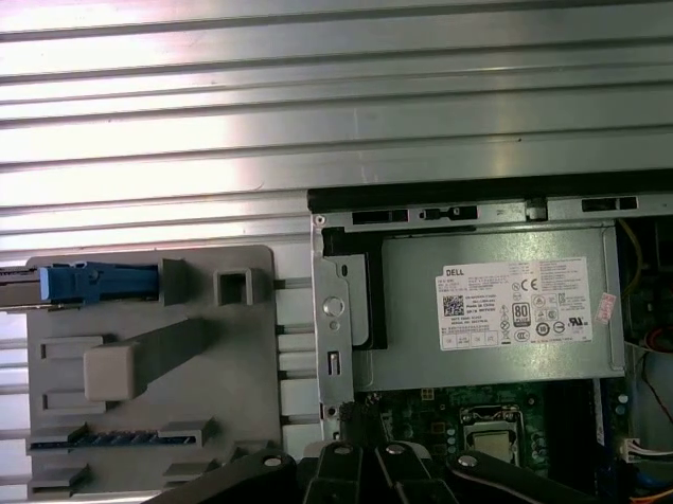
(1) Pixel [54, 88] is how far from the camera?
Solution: 37.8 cm.
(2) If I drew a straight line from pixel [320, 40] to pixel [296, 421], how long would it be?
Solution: 33.8 cm.
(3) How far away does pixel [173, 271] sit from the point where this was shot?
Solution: 34.1 cm.
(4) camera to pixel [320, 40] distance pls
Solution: 37.5 cm.
